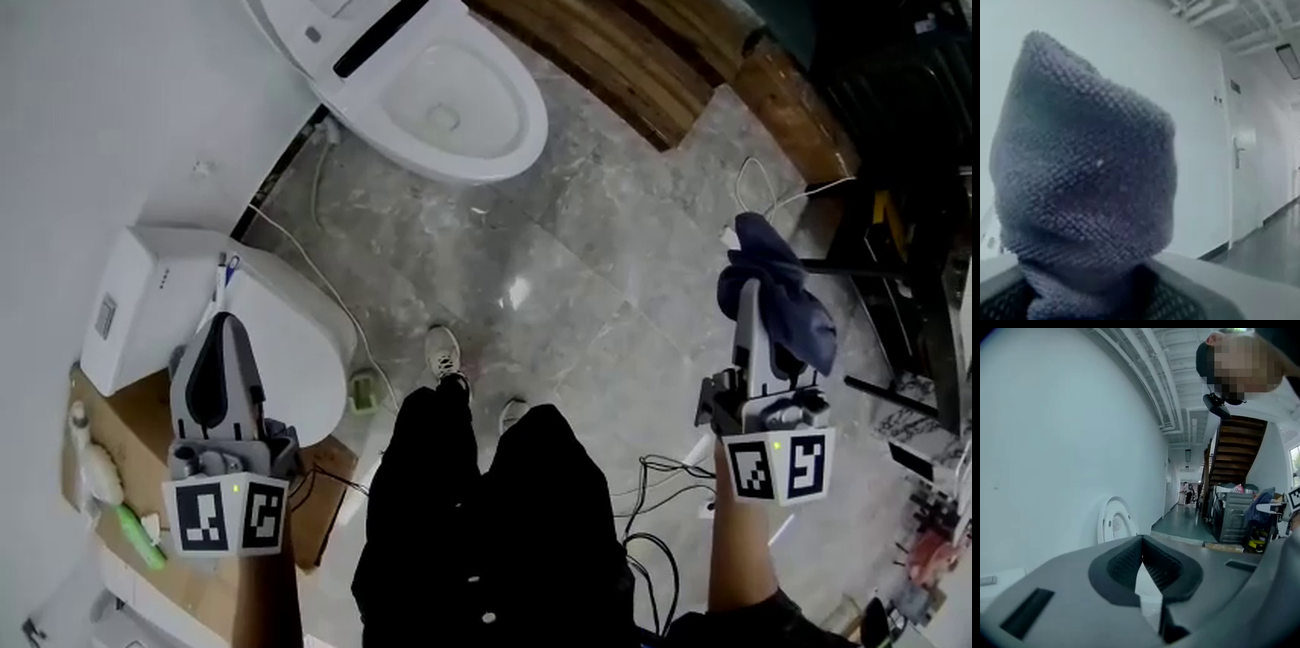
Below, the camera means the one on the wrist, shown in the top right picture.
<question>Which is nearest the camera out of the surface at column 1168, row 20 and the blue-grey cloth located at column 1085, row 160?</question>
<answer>the blue-grey cloth located at column 1085, row 160</answer>
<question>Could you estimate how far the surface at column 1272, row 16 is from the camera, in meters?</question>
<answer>around 1.916 m</answer>
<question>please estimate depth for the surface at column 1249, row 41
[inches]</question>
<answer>around 97.0 in</answer>
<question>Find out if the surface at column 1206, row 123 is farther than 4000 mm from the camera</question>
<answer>no</answer>
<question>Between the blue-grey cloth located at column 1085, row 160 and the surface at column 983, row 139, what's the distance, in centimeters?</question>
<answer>around 91.7 cm</answer>
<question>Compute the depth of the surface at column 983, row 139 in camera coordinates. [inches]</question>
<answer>around 29.4 in</answer>
